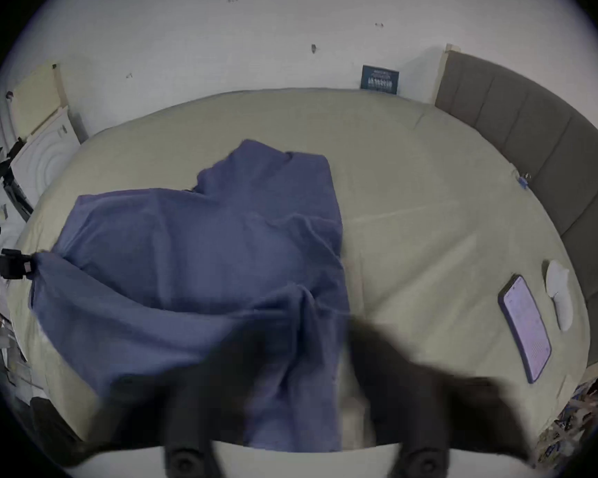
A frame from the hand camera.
distance camera the spot at (226, 204)
(A) 0.193 m (B) 0.319 m (C) 0.117 m (D) 0.529 m
A
What's the camera's distance to the spot at (452, 192)?
(A) 0.414 m (B) 0.803 m (C) 0.214 m (D) 1.557 m
C
Can you see whether the spot at (261, 229) or the spot at (170, 89) is farther from the camera?
(A) the spot at (261, 229) (B) the spot at (170, 89)
B
Give the depth of the spot at (394, 266) relative to the camera.
(A) 0.171 m (B) 0.288 m (C) 0.486 m
A
Using depth, how far is the spot at (159, 247) from the spot at (394, 266)?
(A) 0.388 m (B) 0.229 m
B
What distance separates the spot at (445, 277) from the camera?
(A) 0.330 m (B) 1.415 m (C) 0.683 m (D) 0.159 m
D
Where along the depth axis is the spot at (159, 247), counting from the camera?
(A) 0.165 m (B) 0.260 m
A
In three-dimensional space, how far apart are the spot at (261, 229) and the spot at (170, 89)?
(A) 1.049 m (B) 2.308 m
A
